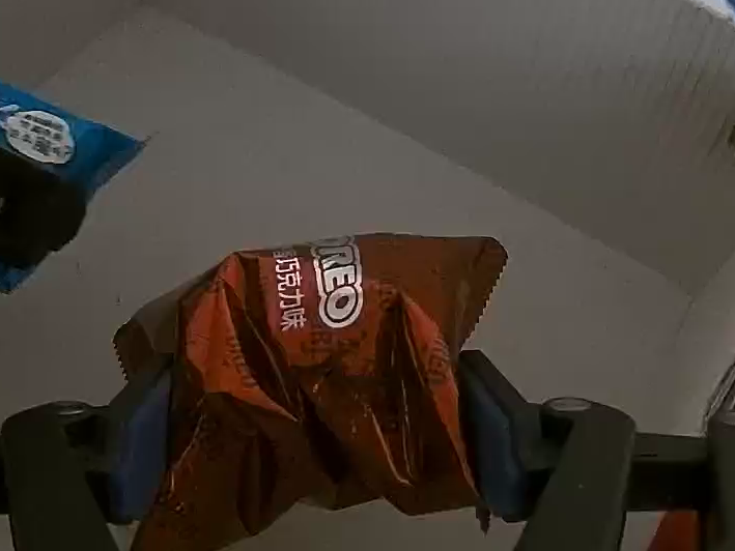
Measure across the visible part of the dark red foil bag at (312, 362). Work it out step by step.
True size ~ 4.8 cm
Edges: (296, 246), (333, 507)
Apparent size = sqrt((333 - 296)**2 + (507 - 246)**2) = 264 px
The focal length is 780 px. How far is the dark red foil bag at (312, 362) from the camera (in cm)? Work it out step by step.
Depth = focal length * true size / apparent size = 780 * 4.8 / 264 = 14.2 cm
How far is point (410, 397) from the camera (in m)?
0.127
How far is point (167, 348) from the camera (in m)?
0.138
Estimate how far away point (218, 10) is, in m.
0.322
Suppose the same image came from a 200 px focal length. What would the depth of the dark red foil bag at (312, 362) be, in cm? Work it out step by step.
Depth = focal length * true size / apparent size = 200 * 4.8 / 264 = 3.6 cm
